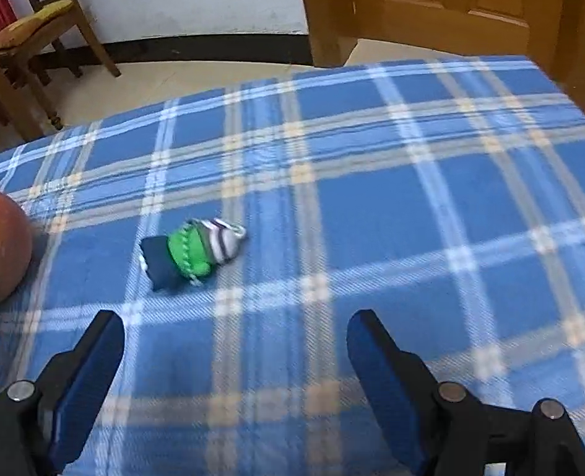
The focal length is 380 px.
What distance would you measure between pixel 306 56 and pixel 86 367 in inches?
53.04

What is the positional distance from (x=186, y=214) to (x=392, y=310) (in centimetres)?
11.4

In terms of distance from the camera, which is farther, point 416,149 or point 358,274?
point 416,149

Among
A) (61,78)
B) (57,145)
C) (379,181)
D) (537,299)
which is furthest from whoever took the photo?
(61,78)

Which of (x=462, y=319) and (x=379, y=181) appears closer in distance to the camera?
(x=462, y=319)

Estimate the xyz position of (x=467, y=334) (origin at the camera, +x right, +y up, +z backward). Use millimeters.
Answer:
(71, -39, -137)

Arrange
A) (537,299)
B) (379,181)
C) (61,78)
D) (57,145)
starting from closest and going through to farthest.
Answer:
(537,299), (379,181), (57,145), (61,78)

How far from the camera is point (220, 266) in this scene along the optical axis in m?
0.172

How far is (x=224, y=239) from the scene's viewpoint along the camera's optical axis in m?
0.165

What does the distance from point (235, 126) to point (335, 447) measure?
0.189 m

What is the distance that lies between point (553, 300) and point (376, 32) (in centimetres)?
140.4

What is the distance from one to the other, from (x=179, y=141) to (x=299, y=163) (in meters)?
0.083

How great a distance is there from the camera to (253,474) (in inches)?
4.61

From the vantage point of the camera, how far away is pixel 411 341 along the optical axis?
14.0 cm

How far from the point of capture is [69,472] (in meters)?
0.117

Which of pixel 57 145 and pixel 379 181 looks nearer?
pixel 379 181

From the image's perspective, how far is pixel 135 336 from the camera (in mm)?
155

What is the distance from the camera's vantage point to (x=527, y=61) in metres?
0.246

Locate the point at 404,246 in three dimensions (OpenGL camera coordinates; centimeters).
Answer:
(5.0, -0.4, -16.5)

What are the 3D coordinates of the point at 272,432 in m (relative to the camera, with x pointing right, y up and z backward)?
(-0.005, -0.071, -0.126)

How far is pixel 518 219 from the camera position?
16.4 centimetres

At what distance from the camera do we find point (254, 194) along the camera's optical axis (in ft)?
0.640

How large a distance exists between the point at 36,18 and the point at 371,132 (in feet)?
5.179
